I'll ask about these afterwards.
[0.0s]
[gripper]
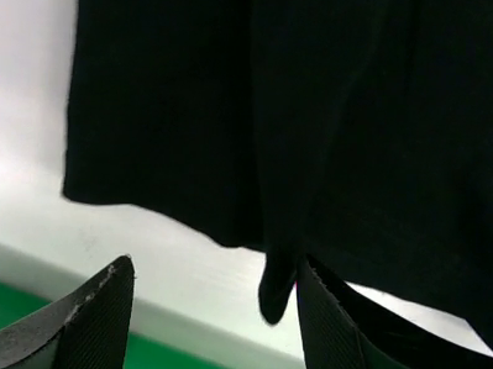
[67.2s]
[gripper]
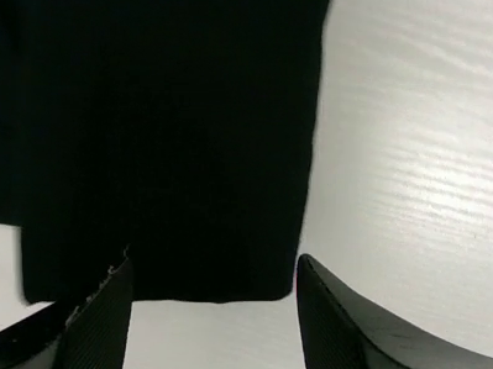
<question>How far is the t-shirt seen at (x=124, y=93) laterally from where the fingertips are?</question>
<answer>left by 0.034 m</answer>
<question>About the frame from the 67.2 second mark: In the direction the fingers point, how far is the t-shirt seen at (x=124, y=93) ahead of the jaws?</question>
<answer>0.076 m</answer>
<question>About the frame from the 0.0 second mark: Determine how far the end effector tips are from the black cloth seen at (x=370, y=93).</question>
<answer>0.081 m</answer>
